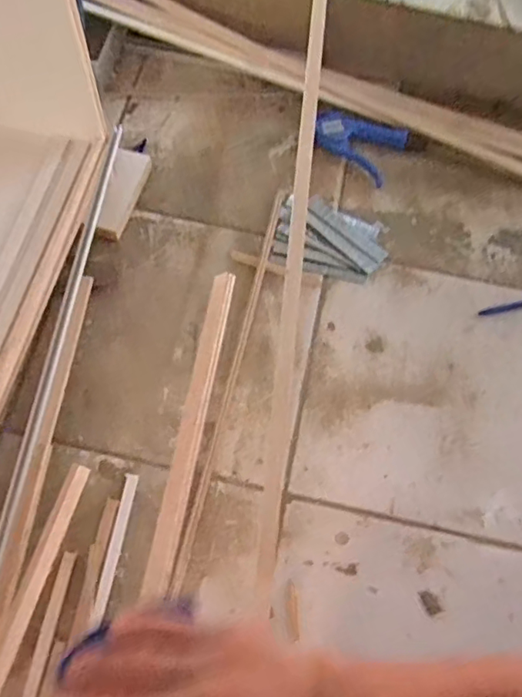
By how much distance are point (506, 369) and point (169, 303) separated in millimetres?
388

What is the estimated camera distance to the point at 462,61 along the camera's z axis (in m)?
0.749

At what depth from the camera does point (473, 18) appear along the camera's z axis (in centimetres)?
70.6

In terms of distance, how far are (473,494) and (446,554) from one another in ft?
0.230

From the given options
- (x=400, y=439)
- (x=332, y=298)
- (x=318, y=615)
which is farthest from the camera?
(x=332, y=298)

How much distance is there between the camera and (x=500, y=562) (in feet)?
1.747

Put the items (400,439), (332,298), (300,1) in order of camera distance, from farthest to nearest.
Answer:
(300,1), (332,298), (400,439)

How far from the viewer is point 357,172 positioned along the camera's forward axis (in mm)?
715

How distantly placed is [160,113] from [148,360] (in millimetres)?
358

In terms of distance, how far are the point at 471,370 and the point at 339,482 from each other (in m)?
0.203

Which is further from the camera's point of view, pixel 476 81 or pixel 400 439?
pixel 476 81

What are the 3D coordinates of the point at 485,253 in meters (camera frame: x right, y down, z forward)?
(0.275, -0.115, 0.691)

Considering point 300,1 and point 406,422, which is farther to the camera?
point 300,1

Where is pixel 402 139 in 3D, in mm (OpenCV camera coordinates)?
(181, -268, 733)

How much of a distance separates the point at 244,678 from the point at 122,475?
10.27 inches

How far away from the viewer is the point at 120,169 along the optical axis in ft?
2.173

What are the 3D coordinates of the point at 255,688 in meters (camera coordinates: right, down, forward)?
(-0.003, 0.212, 0.322)

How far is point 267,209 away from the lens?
0.686 meters

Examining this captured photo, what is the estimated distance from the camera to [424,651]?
0.498m

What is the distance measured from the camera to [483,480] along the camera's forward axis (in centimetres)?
56.6

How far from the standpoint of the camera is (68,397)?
0.565 m

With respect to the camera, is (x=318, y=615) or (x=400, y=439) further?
(x=400, y=439)

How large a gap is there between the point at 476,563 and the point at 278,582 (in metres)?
0.197
